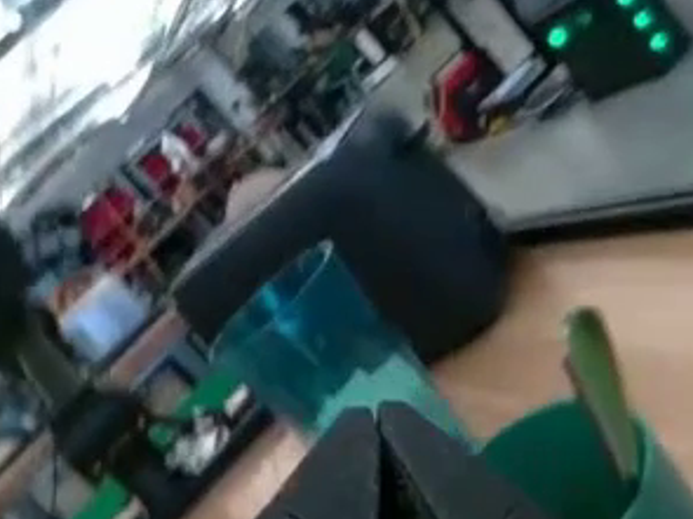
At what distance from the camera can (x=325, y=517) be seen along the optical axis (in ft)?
0.224

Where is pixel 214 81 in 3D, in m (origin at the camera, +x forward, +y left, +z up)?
(4.947, 0.852, 1.140)

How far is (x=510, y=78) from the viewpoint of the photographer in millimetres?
4453

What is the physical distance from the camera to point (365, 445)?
0.087 meters

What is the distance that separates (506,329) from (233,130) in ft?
15.086

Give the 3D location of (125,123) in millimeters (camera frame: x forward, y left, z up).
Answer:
(4868, 1417, 867)

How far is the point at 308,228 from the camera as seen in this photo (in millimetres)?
567

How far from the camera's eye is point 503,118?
4.534 metres

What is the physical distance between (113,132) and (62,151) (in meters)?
0.347

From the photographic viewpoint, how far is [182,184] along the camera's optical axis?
16.279 feet

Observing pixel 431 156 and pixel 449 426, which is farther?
pixel 431 156

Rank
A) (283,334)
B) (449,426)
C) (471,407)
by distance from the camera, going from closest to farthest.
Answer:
(283,334) → (449,426) → (471,407)

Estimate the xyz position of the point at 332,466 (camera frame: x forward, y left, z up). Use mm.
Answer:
(80, 2, -22)

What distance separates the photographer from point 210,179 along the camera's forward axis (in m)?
5.011

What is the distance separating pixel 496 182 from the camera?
12.804 ft

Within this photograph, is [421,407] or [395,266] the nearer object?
[421,407]

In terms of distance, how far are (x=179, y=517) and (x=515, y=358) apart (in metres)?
0.396

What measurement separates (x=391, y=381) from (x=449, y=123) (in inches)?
177.75

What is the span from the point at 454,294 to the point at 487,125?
423.1 centimetres

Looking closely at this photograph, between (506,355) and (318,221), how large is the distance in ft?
0.537

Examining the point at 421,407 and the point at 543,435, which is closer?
the point at 543,435

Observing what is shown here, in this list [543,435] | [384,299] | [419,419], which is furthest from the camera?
[384,299]

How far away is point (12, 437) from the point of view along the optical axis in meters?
2.130
